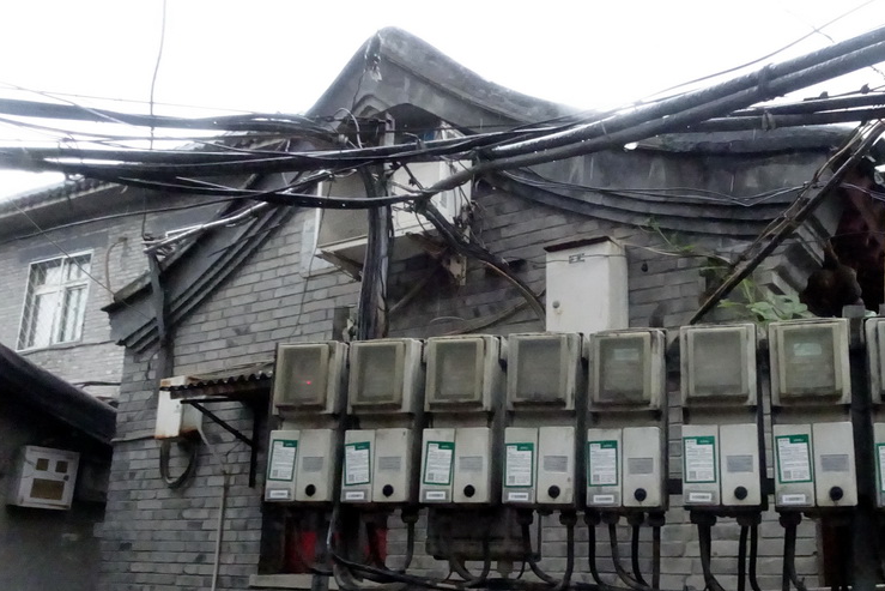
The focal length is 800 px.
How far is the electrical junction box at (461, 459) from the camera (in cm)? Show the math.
Opposite edges: (458, 426), (458, 504)
Real size: about 31.1 cm
Size in pixels = 504 - 426 = 78 px
Depth = focal length * real size / size in pixels = 800 * 31.1 / 78 = 319.0 cm
